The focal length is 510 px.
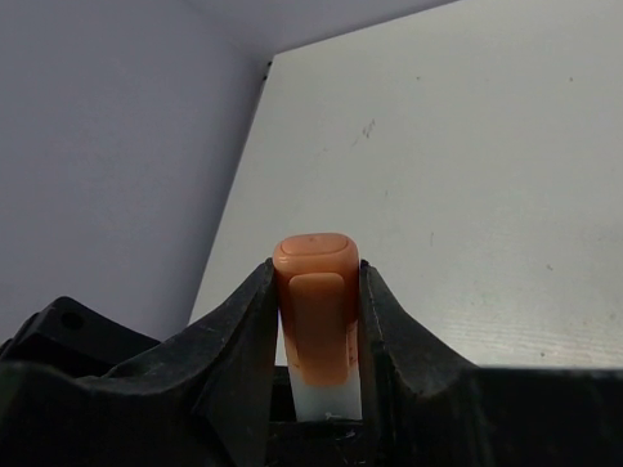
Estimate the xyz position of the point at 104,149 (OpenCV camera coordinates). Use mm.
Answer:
(-283, -115, 704)

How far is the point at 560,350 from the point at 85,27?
688 millimetres

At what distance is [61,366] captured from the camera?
0.17m

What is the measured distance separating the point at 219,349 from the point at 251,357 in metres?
0.01

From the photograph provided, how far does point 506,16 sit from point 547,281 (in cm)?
31.5

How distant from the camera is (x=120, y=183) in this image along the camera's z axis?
720mm

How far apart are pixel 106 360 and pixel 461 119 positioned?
0.48 m

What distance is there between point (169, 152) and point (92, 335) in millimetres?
634

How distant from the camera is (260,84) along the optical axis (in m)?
0.90

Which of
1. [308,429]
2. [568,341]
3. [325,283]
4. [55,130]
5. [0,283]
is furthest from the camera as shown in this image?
[55,130]

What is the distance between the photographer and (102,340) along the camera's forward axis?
0.581ft

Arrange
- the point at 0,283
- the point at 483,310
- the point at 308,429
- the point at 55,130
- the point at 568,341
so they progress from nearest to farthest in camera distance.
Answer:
the point at 308,429 → the point at 568,341 → the point at 483,310 → the point at 0,283 → the point at 55,130

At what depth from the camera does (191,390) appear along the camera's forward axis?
0.220 ft

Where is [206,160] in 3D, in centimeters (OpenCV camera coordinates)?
(-16.9, -11.9, 82.3)

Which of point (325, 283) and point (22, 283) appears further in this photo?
point (22, 283)

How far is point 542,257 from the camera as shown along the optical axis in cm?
44.4

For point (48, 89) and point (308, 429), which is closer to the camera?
point (308, 429)

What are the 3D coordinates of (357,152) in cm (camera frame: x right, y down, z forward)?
(5.9, -10.4, 64.3)

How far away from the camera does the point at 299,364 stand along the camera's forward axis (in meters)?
0.15

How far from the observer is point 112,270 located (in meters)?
0.71

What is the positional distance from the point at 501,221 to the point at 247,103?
54.3cm

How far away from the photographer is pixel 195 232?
808 millimetres

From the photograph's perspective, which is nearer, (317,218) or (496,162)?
(496,162)
